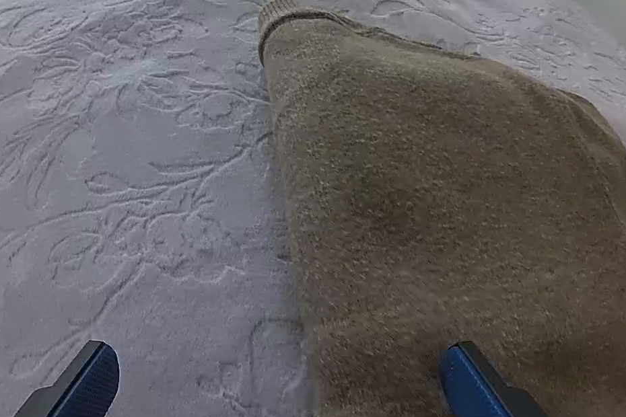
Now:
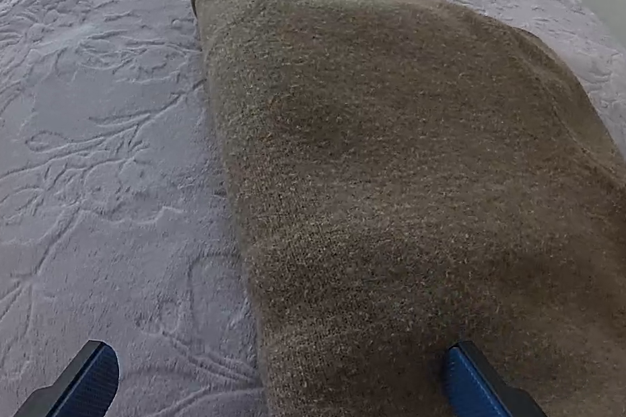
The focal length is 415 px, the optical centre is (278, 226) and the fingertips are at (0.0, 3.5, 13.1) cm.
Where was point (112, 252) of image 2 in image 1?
[175, 309]
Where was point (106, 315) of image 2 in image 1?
[167, 372]
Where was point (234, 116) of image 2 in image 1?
[307, 190]
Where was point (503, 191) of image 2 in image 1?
[554, 280]
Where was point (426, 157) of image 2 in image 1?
[487, 245]
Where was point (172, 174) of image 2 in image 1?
[236, 233]
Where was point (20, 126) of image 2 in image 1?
[79, 163]
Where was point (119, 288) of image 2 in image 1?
[181, 347]
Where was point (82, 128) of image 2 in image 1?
[144, 173]
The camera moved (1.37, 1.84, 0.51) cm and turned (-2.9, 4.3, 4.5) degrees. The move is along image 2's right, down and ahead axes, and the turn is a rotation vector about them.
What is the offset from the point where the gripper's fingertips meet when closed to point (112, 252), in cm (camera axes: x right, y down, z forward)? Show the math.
Match in image 1: (175, 309)
Lens distortion: small
Without the rotation = (175, 309) rotated by (2.9, -4.3, -4.5) degrees = (149, 298)
Disparity in y = 298 - 252 = 46 px
Pixels from centre = 298 - 226 = 72 px
Depth = (focal length * move down - pixels from centre * move ahead) / disparity = (415 * 1.84 - 72 * 0.51) / 46 = (763.6 - 36.72) / 46 = 726.88 / 46 = 15.8 cm
Right of the camera ~ -6.7 cm
Down from the camera ~ 1.0 cm
Offset = (right, down, depth) - fingertips = (-6.7, 1.0, 15.8) - (0.0, 3.5, 13.1) = (-6.7, -2.5, 2.7) cm
Between the fingers? no
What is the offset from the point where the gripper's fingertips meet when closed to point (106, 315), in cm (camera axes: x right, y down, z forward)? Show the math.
Match in image 1: (167, 372)
Lens distortion: too large to triangulate
Depth ~ 13.6 cm
Right of the camera ~ -6.1 cm
Down from the camera ~ 3.1 cm
Offset = (right, down, depth) - fingertips = (-6.1, 3.1, 13.6) - (0.0, 3.5, 13.1) = (-6.1, -0.4, 0.5) cm
Between the fingers? no
